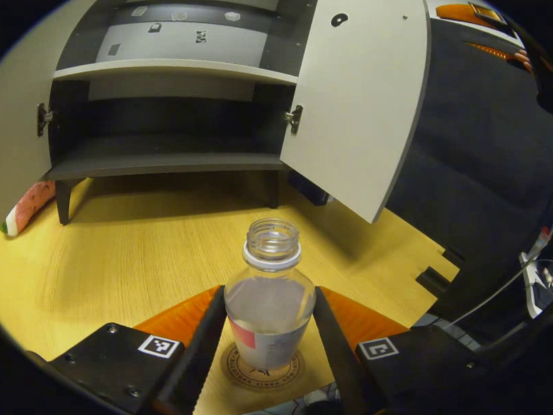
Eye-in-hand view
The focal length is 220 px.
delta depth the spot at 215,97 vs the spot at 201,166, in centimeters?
15.1
